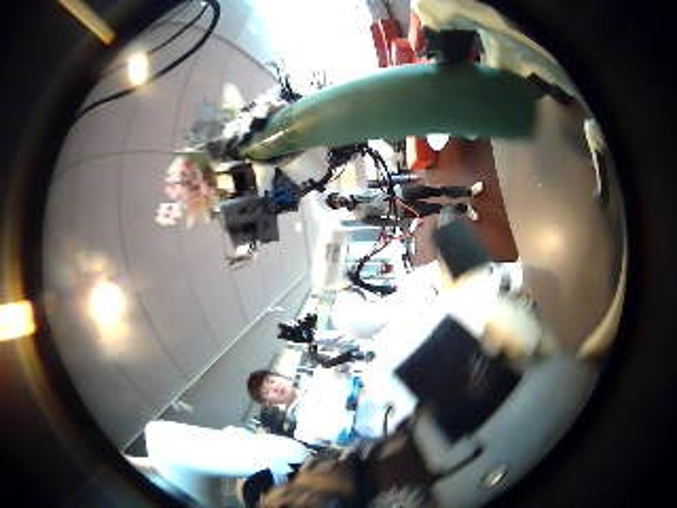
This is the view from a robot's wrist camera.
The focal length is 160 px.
Compute the depth of pixel (223, 375) in camera coordinates. Tell me briefly.
The depth is 1.34 metres.
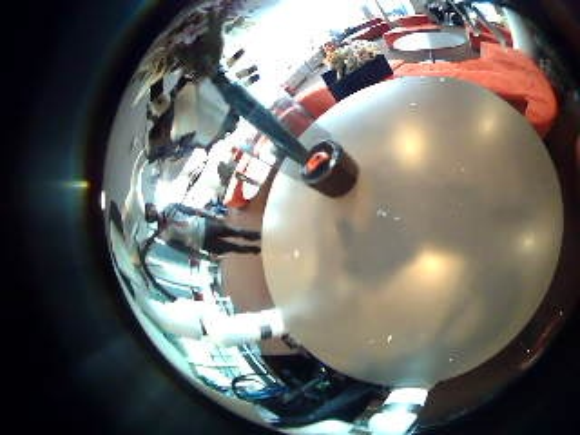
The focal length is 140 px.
Compute the depth of pixel (325, 314) in camera coordinates. Tell me briefly.
The depth is 0.24 metres.
